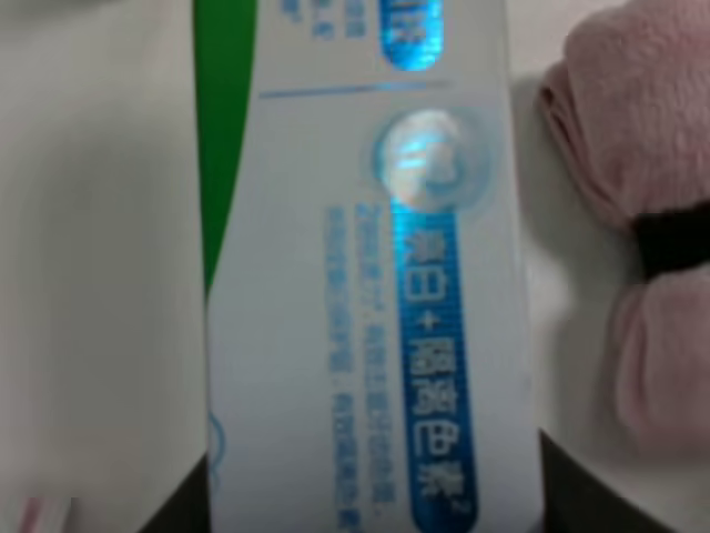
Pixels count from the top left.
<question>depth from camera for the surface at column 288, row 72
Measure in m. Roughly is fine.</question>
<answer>0.08 m</answer>
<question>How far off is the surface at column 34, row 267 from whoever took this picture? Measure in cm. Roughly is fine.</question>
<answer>25 cm</answer>
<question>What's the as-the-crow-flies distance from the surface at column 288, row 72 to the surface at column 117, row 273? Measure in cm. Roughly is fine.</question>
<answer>19 cm</answer>
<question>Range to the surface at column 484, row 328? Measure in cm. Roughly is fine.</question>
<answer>8 cm</answer>
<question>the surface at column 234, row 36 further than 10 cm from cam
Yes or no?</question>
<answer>No</answer>
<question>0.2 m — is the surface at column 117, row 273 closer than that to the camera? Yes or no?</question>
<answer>No</answer>
